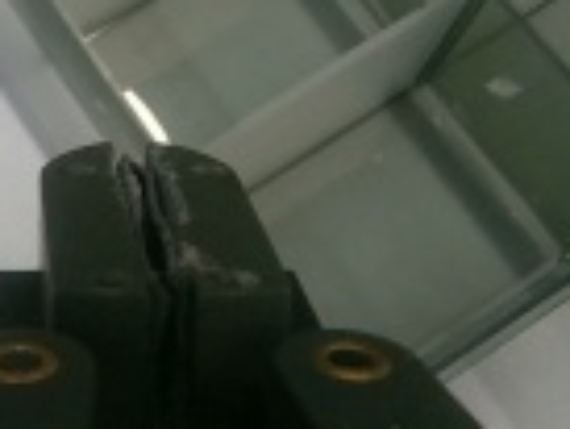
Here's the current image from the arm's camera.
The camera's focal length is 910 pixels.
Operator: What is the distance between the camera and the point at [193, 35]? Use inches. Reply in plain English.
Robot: Relative to the camera, the point at [193, 35] sits at a depth of 7.9 in.
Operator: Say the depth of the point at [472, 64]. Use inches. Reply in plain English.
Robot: The distance between the lens and the point at [472, 64] is 7.3 in.
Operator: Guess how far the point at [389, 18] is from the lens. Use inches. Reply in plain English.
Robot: Along the camera's viewing axis, the point at [389, 18] is 8.0 in out.
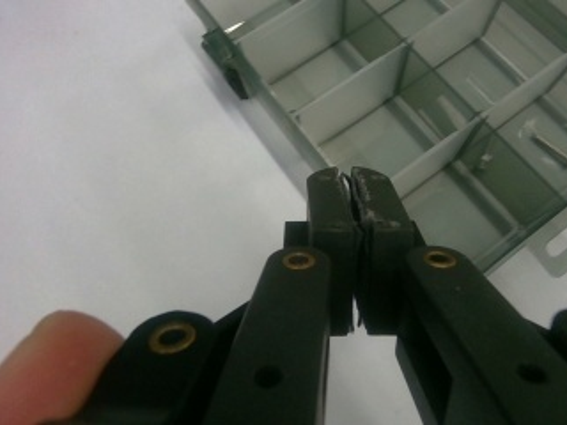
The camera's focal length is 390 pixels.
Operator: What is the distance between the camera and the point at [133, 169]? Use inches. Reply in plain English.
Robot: Relative to the camera, the point at [133, 169] sits at a depth of 8.5 in.
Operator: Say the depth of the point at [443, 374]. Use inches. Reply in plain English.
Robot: The distance between the lens and the point at [443, 374] is 2.4 in.
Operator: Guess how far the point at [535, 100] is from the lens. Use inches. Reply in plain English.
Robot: Along the camera's viewing axis, the point at [535, 100] is 7.6 in out.
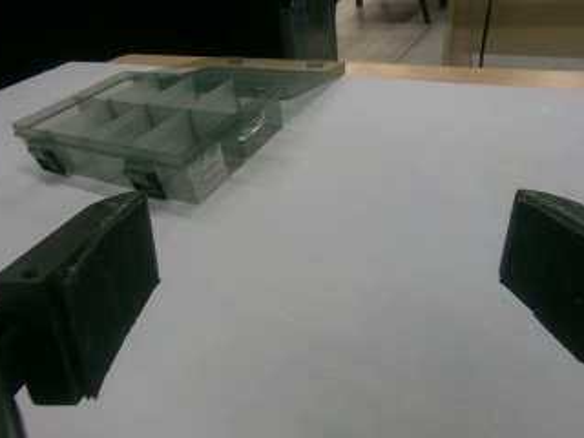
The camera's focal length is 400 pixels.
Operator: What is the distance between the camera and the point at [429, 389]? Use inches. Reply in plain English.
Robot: Relative to the camera, the point at [429, 389] sits at a depth of 6.2 in.
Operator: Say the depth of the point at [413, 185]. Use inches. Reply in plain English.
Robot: The distance between the lens and the point at [413, 185] is 10.4 in.
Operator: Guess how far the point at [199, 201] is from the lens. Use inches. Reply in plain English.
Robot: Along the camera's viewing axis, the point at [199, 201] is 11.1 in out.
